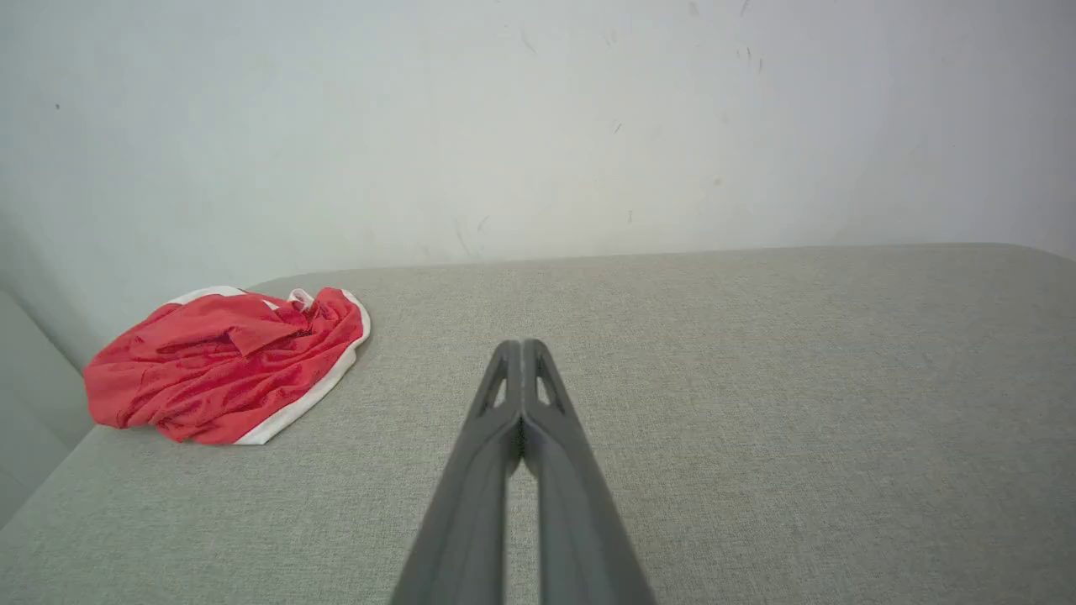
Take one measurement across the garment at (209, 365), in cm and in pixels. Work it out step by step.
Real size: about 21.8 cm
Endpoints: (87, 365), (351, 365)
Size in pixels = 351 - 87 = 264 px
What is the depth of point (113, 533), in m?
0.243
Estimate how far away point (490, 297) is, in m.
0.420
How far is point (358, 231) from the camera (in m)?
0.641
